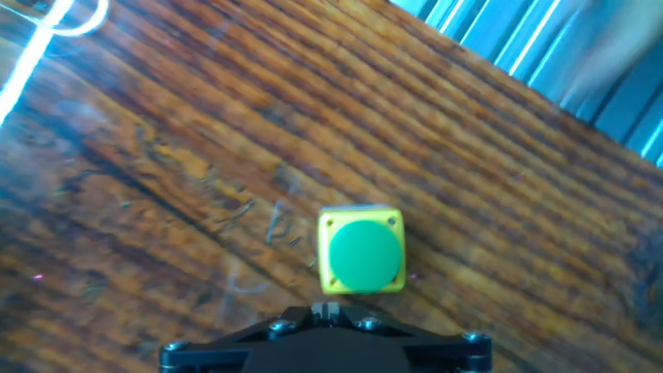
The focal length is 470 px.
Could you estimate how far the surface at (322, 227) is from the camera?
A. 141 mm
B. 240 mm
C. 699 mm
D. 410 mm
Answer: D.
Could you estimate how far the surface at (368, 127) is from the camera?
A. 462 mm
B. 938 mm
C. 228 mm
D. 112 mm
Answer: A.
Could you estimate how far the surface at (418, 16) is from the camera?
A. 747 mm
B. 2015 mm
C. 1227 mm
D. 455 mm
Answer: D.
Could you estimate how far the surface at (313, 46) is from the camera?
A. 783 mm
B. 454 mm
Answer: B.
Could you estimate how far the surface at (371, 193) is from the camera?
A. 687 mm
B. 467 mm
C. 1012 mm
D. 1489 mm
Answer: B.
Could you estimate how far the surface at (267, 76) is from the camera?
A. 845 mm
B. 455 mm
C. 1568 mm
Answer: B.
